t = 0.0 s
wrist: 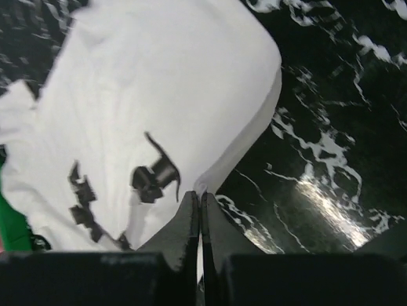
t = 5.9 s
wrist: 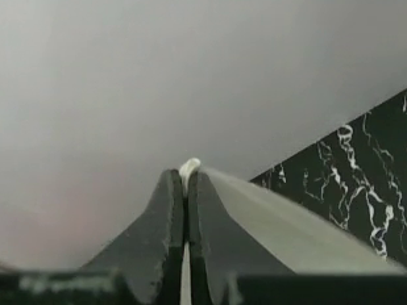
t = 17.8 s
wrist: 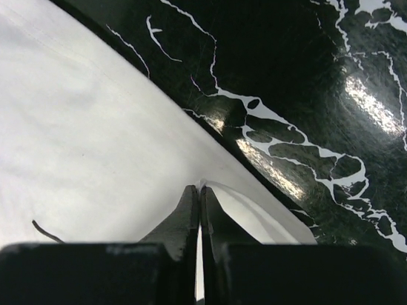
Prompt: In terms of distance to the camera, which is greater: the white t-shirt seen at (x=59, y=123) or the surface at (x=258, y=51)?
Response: white t-shirt seen at (x=59, y=123)

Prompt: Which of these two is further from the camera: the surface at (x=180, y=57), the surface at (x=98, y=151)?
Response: surface at (x=98, y=151)

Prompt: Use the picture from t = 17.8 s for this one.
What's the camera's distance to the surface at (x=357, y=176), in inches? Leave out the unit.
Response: 6.3

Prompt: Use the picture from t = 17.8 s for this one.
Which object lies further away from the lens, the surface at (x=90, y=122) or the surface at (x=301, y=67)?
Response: surface at (x=90, y=122)

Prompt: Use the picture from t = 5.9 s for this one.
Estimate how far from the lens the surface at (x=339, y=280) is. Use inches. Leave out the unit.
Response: 1.4

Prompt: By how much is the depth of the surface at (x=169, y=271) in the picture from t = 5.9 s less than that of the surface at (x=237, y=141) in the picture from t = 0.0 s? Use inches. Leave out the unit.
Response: 10.7

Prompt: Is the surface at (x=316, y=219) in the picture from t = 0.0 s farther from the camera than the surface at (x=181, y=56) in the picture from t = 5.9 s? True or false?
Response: false

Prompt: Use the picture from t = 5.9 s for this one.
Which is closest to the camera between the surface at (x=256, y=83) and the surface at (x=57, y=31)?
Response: surface at (x=57, y=31)

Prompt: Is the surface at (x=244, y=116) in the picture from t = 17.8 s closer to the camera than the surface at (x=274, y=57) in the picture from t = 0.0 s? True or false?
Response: true

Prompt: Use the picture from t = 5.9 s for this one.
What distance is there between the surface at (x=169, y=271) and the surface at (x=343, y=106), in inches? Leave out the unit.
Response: 31.5

